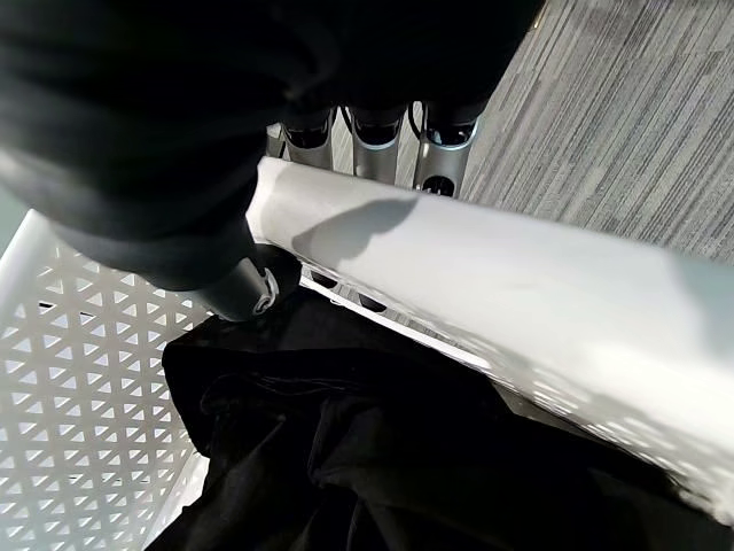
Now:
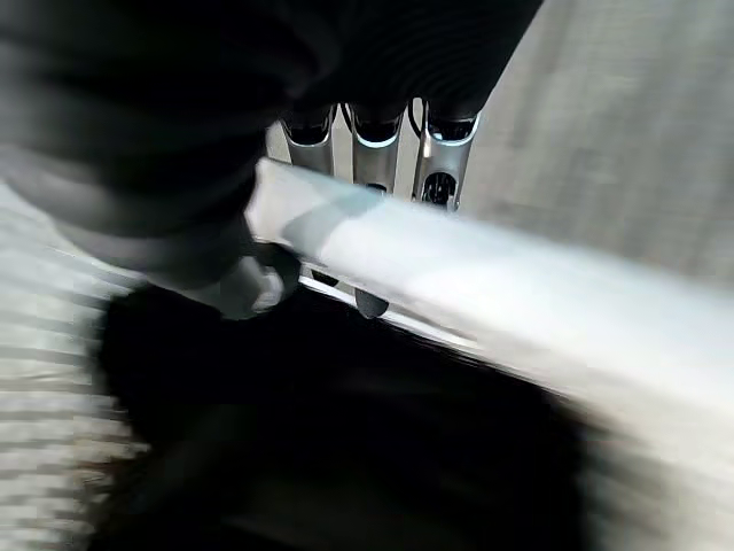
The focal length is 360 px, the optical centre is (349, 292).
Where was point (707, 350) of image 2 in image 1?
out of view
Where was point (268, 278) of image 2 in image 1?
on the gripper
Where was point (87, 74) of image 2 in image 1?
on the gripper
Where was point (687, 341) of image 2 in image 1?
out of view
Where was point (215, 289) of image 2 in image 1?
on the gripper
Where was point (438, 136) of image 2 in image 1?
on the gripper
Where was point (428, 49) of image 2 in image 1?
on the gripper
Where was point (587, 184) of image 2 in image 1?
out of view
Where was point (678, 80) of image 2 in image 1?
out of view
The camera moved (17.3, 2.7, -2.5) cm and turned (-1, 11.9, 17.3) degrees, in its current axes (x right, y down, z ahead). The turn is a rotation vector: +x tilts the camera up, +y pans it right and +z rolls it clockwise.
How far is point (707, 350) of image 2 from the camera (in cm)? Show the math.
Same point in image 1: out of view, so can't triangulate
Depth by eye: about 7.0 cm
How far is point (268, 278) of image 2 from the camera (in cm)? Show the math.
Same point in image 1: it moves with the camera, so can't triangulate
Depth by eye: about 9.3 cm
